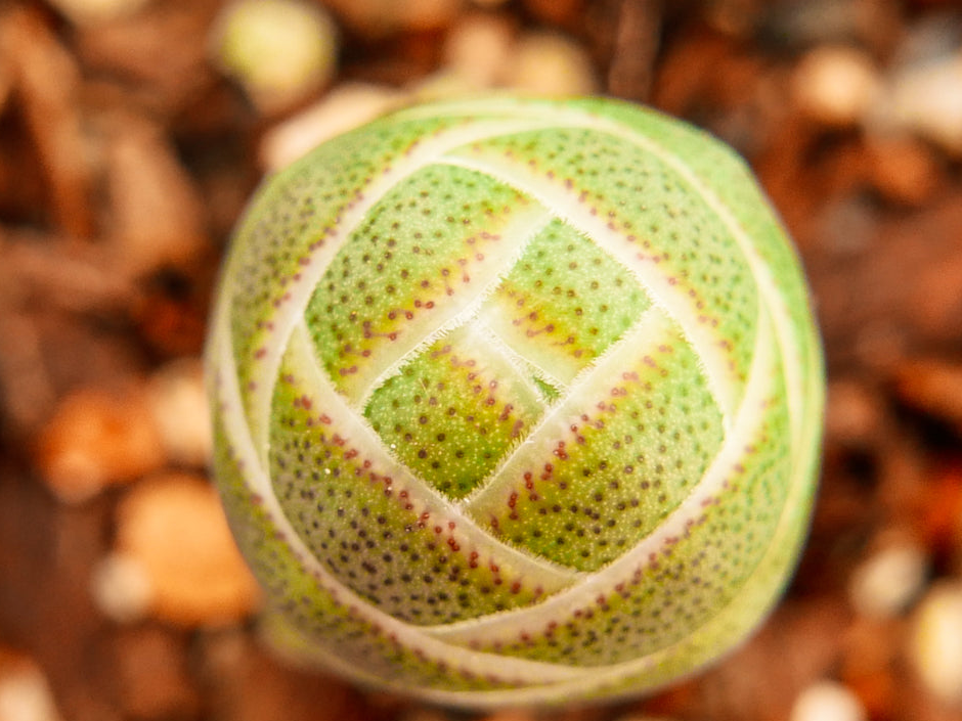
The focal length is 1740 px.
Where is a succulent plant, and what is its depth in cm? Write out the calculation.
Position in the image: (514, 400)
Edges: (249, 209), (780, 591)
Apparent size = √((780 − 249)² + (591 − 209)²) = 654 px
Actual size ≈ 1.7 cm
Depth = focal length × actual size ÷ apparent size = 1740 × 1.7 ÷ 654 = 4.5 cm
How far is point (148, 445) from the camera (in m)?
0.067
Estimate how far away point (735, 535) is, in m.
0.046
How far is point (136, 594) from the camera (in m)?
0.067
